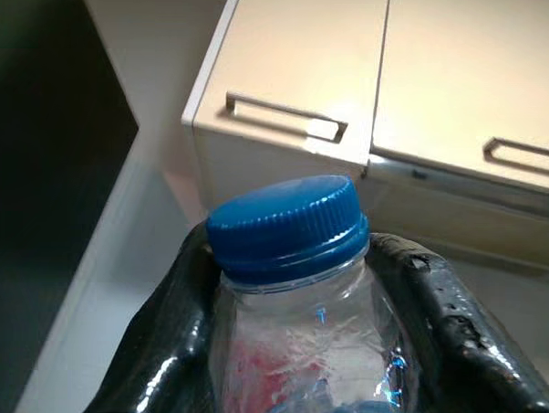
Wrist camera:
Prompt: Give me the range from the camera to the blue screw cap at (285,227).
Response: About 63 mm.

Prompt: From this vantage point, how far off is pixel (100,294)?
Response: About 721 mm.

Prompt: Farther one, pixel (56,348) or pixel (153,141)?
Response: Pixel (153,141).

